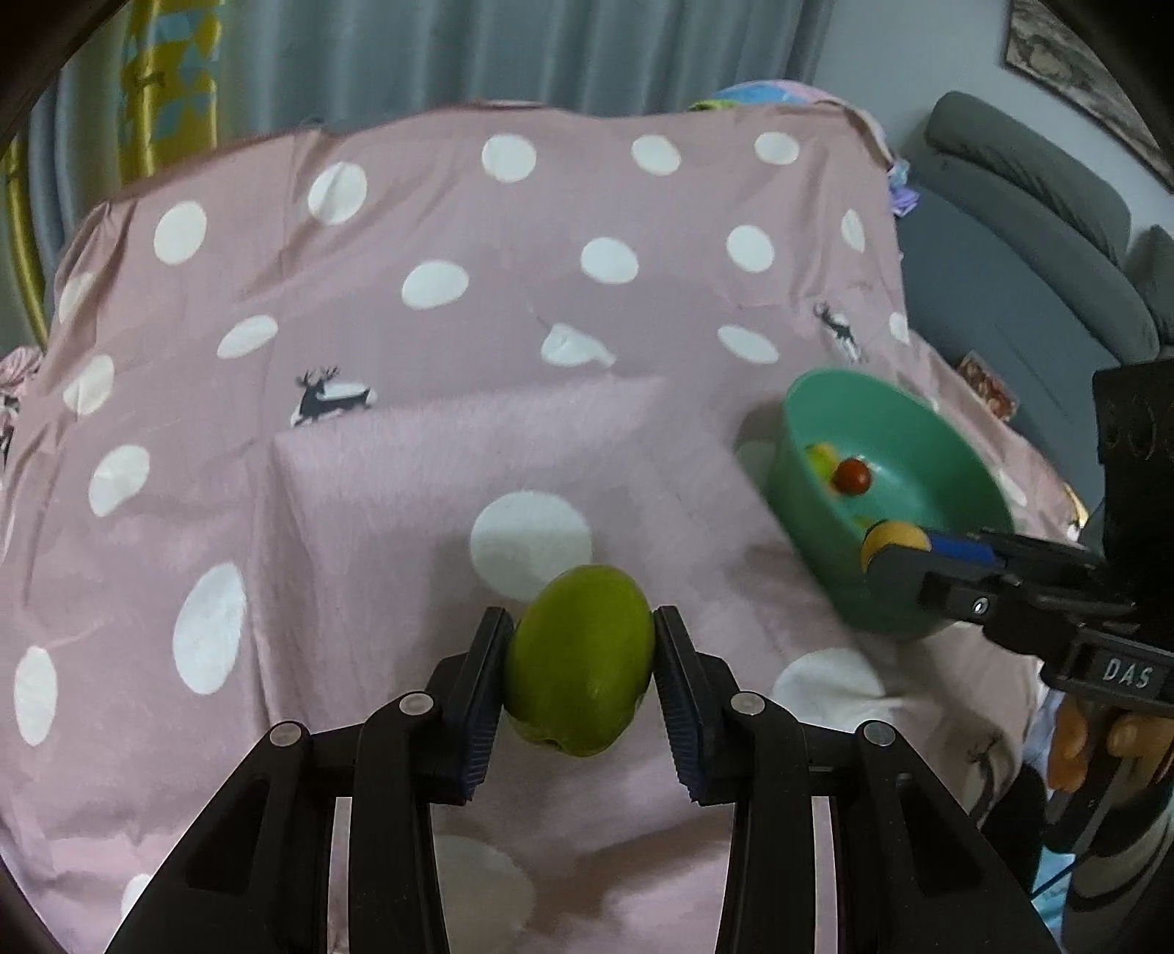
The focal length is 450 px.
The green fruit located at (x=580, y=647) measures 1.3 inches across.
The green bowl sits 11.8 inches from the camera.
